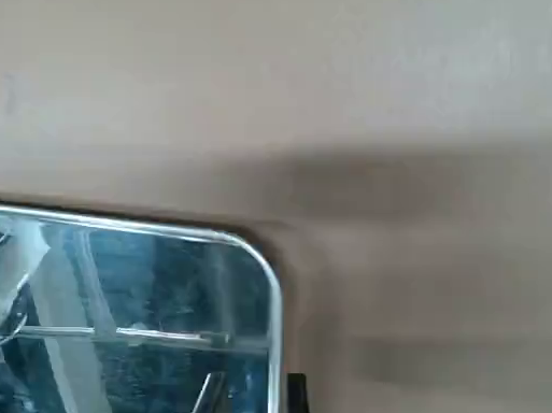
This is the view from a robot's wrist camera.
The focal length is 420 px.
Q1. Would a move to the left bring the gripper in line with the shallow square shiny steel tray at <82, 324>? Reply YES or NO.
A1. YES

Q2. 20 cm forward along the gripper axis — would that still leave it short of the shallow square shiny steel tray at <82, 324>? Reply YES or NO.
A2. NO

